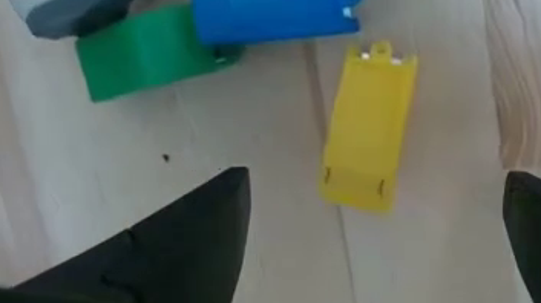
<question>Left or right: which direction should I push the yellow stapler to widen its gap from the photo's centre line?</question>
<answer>Right.</answer>
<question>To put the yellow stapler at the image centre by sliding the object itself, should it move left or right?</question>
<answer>Left.</answer>
